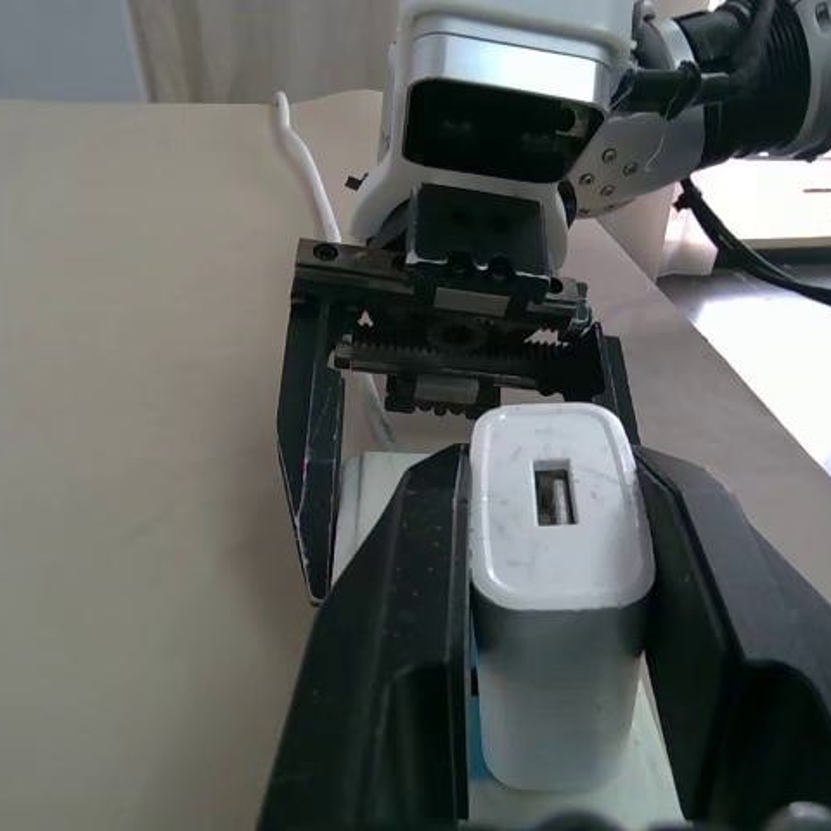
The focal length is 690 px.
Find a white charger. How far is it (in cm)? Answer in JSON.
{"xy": [560, 587], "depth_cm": 7.7}
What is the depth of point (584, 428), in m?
0.10
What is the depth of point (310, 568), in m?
0.14
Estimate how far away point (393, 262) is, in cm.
16.7
